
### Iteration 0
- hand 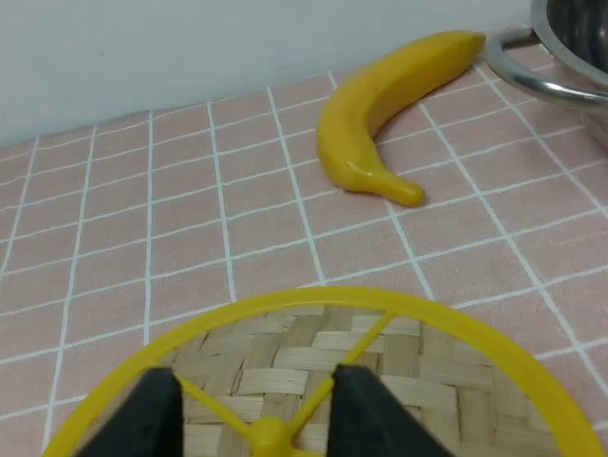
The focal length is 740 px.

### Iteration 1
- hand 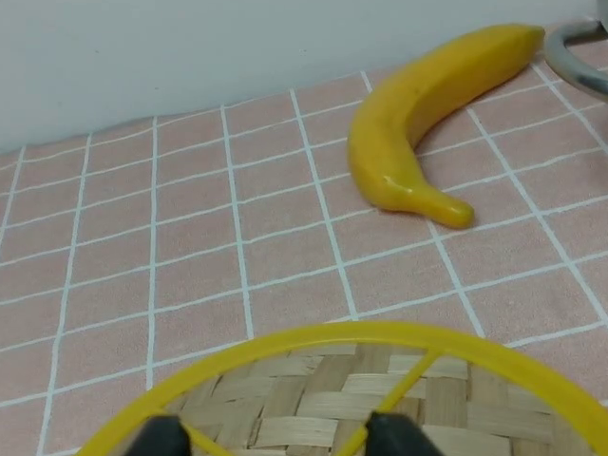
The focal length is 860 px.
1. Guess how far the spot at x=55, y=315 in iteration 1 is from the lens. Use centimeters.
39.4
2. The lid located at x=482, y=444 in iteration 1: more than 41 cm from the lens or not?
No

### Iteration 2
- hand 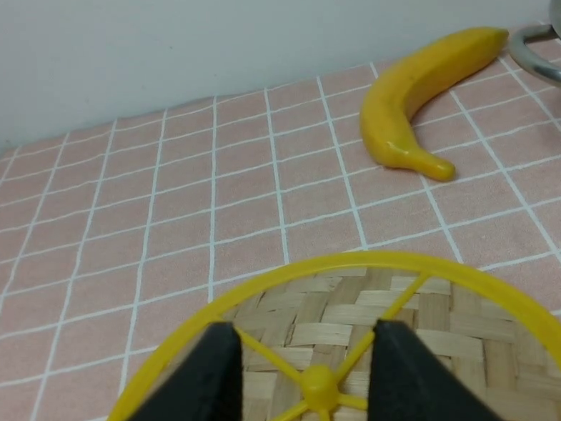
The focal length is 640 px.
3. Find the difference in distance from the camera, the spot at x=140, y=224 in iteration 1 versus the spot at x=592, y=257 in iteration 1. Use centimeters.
8.7
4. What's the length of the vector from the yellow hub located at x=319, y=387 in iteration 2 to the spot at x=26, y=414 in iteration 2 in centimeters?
15.4
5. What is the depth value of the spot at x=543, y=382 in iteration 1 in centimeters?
28.8
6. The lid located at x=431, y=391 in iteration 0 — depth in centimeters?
27.4
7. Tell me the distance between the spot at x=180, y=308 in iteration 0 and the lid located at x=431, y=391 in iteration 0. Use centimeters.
13.9
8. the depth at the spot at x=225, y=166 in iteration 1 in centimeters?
47.7
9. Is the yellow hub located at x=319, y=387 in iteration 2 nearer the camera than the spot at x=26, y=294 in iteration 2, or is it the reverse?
yellow hub located at x=319, y=387 in iteration 2
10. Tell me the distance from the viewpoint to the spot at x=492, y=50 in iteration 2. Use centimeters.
48.0
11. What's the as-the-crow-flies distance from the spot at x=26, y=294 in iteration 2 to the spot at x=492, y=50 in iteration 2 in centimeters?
36.4
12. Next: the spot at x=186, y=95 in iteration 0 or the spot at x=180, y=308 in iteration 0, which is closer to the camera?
spot at x=180, y=308 in iteration 0
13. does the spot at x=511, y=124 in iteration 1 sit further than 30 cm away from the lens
Yes
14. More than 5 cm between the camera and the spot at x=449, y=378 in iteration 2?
Yes
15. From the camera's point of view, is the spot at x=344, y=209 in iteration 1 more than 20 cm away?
Yes
